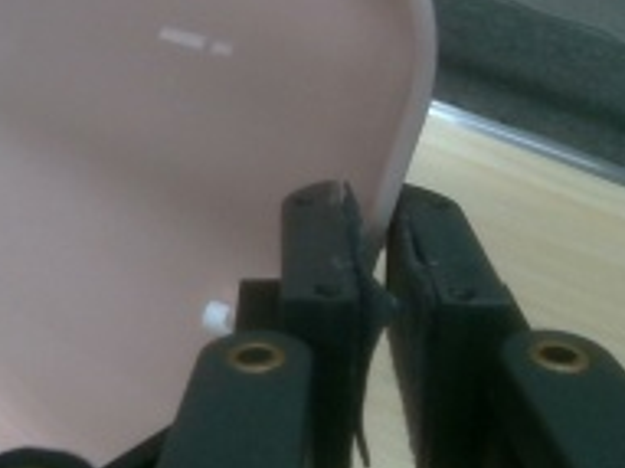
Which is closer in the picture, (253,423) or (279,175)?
(253,423)

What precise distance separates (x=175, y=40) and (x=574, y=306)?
11.06 inches

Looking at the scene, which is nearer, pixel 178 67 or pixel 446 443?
pixel 446 443

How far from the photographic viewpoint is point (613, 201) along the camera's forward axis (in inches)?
15.98

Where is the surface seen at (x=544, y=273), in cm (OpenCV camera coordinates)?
(12.1, 2.0, 37.4)

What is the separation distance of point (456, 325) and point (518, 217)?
0.33 metres

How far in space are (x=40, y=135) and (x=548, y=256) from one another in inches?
11.25

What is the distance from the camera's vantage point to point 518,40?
1.44 m

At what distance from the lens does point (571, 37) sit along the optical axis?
1.46 m

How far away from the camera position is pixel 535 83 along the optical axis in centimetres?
137.0

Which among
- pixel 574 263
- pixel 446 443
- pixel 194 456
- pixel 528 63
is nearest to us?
pixel 194 456

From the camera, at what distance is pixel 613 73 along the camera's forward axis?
4.601 feet

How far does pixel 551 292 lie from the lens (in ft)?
1.21

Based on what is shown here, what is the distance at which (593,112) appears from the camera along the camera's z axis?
4.389 ft

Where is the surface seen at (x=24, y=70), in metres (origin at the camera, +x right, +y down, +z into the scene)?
(-0.068, -0.039, 0.165)

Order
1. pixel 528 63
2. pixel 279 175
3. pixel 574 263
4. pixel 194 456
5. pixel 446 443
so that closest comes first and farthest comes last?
pixel 194 456
pixel 446 443
pixel 279 175
pixel 574 263
pixel 528 63

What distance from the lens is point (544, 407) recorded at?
0.209ft

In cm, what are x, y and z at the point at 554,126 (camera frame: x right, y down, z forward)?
(44.7, -20.1, 131.3)

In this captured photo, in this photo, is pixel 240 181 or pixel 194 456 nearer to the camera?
pixel 194 456

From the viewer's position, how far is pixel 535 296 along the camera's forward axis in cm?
36.5

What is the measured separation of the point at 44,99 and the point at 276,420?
0.13m

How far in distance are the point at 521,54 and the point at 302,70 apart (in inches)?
54.70

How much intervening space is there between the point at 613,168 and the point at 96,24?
4.120 ft
